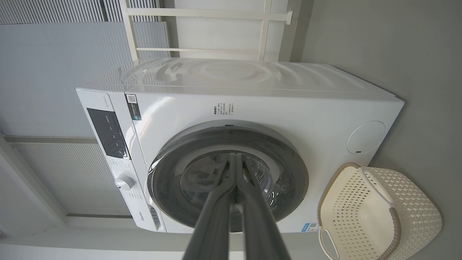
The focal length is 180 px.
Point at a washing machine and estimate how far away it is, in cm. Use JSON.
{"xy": [185, 114], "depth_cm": 42.5}
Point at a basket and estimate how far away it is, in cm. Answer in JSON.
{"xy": [379, 217], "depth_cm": 50.8}
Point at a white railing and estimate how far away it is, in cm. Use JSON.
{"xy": [267, 16], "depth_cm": 96.2}
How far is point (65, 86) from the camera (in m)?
1.14
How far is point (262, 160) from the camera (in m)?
0.47
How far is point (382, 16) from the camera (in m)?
0.49
